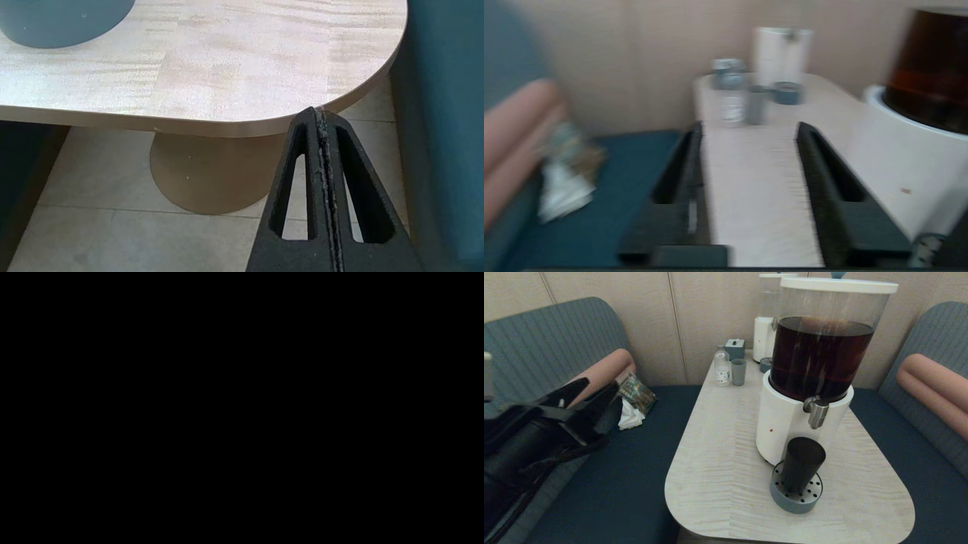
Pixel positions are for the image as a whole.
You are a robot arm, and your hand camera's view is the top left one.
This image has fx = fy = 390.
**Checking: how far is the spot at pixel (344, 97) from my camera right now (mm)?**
Roughly 291 mm from the viewpoint.

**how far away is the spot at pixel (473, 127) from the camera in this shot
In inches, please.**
24.5 in, roughly.

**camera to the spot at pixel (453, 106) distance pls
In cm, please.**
Looks like 65.3 cm.

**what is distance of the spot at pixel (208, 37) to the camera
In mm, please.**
Somewhere near 331 mm.

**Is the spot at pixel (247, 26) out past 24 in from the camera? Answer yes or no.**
No

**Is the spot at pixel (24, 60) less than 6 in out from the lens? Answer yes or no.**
No

